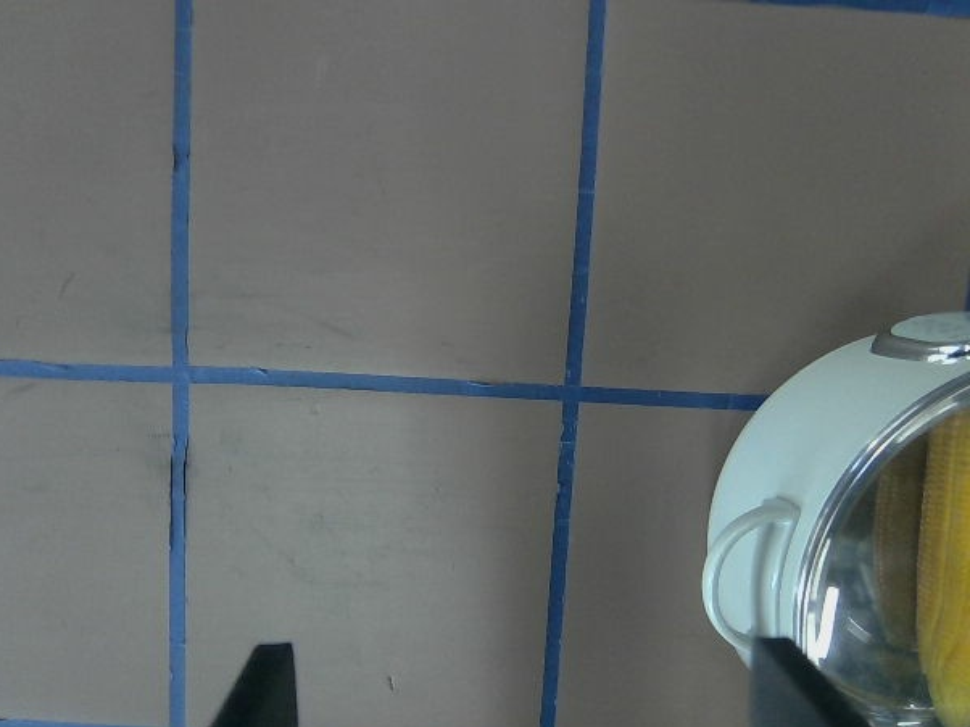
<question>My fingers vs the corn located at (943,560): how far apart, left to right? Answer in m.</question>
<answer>Right by 0.244 m.</answer>
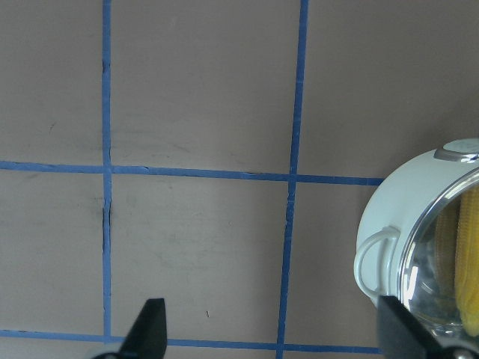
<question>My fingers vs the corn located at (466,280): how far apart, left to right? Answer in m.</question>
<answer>Right by 0.246 m.</answer>
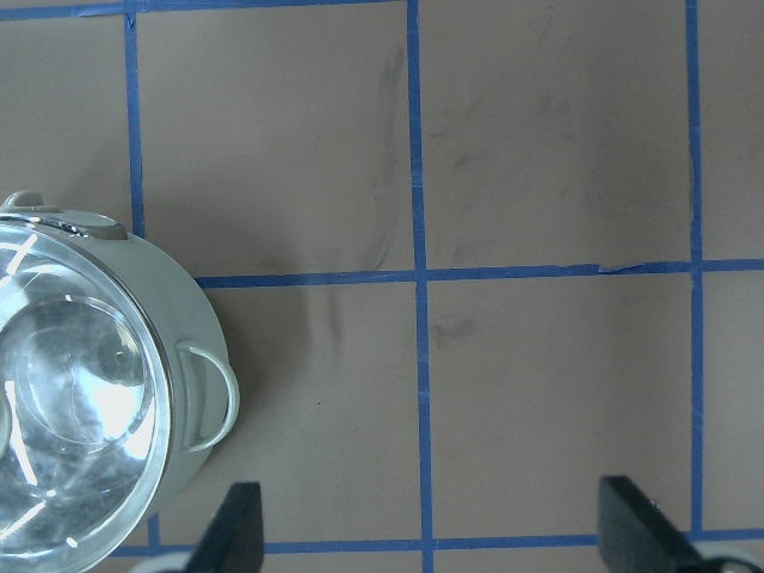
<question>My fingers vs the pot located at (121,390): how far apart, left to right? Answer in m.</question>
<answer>Left by 0.216 m.</answer>
